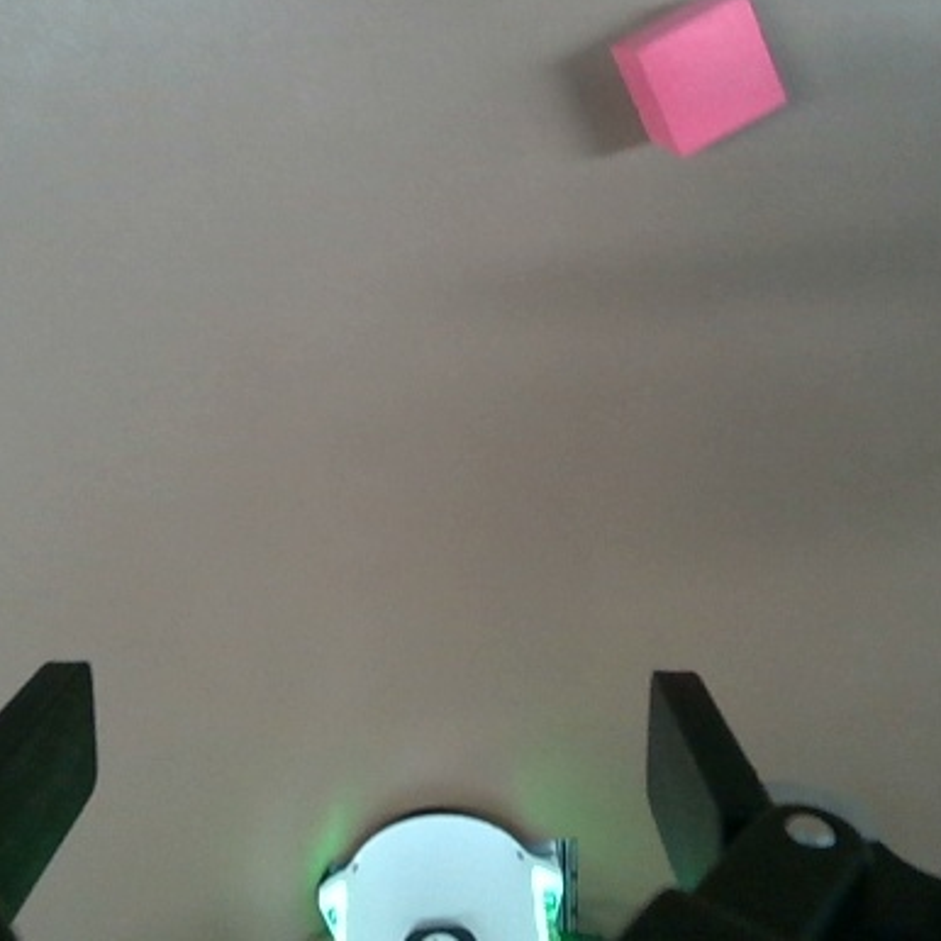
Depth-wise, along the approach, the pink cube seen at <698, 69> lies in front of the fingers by 32.3 cm.
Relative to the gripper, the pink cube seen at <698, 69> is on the right.
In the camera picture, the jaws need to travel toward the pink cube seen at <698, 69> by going up.
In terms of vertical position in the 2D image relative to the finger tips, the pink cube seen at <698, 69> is further up.
